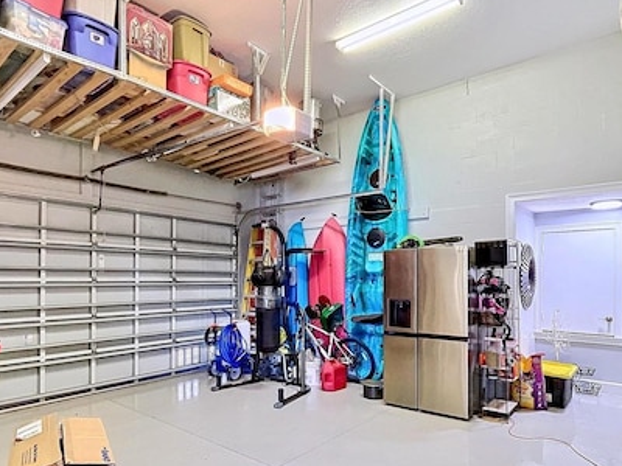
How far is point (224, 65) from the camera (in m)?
4.178
